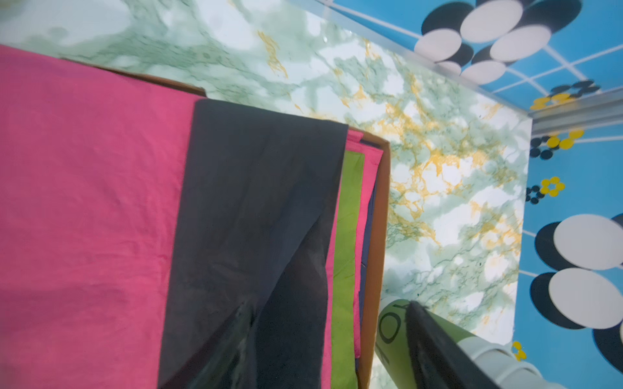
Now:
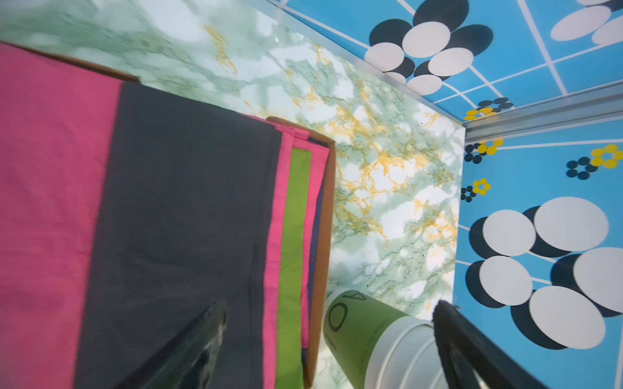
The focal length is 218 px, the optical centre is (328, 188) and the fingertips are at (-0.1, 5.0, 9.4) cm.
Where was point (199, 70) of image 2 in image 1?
[253, 77]
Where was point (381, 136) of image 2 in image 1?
[433, 133]
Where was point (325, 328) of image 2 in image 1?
[377, 339]
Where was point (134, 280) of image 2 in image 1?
[211, 284]
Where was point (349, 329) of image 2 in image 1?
[403, 342]
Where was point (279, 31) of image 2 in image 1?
[328, 30]
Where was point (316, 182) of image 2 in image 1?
[368, 186]
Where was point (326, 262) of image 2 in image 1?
[380, 271]
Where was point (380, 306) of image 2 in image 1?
[437, 320]
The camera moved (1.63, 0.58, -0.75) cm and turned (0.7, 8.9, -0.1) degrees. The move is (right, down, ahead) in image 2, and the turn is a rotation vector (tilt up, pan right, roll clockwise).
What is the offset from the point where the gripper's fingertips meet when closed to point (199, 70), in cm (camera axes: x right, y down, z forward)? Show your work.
Same point in image 1: (253, 77)
Lens distortion: small
With the camera's turn undone = (253, 77) rotated by (-0.7, -8.9, 0.1) degrees = (213, 73)
Parallax in x = 213 - 199 = 14 px
Pixels from centre = 213 - 328 = -115 px
Depth = (focal length * move right - pixels from centre * move ahead) / parallax = (218 * 1.63 - (-115) * (-0.75)) / 14 = (355.34 - 86.25) / 14 = 269.09 / 14 = 19.2 cm
Right of the camera ≈ -11.5 cm
Down from the camera ≈ -9.8 cm
Offset = (right, down, depth) - fingertips = (-11.5, -9.8, 19.2) - (-0.1, 5.0, 9.4) = (-11.4, -14.8, 9.8) cm
If I closed now, would that point be between the fingertips? no
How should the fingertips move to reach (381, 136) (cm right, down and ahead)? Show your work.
Same point in image 1: (433, 133)
Lens distortion: small
With the camera's turn undone = (433, 133) rotated by (-0.7, -8.9, 0.1) degrees = (394, 139)
Parallax in x = 394 - 381 = 13 px
Pixels from centre = 394 - 328 = 66 px
Depth = (focal length * move right - pixels from centre * move ahead) / parallax = (218 * 1.63 - 66 * (-0.75)) / 13 = (355.34 - (-49.5)) / 13 = 404.84 / 13 = 31.1 cm
Right of the camera ≈ 7.5 cm
Down from the camera ≈ -6.9 cm
Offset = (right, down, depth) - fingertips = (7.5, -6.9, 31.1) - (-0.1, 5.0, 9.4) = (7.6, -11.9, 21.7) cm
If I closed now, would that point be between the fingertips? no
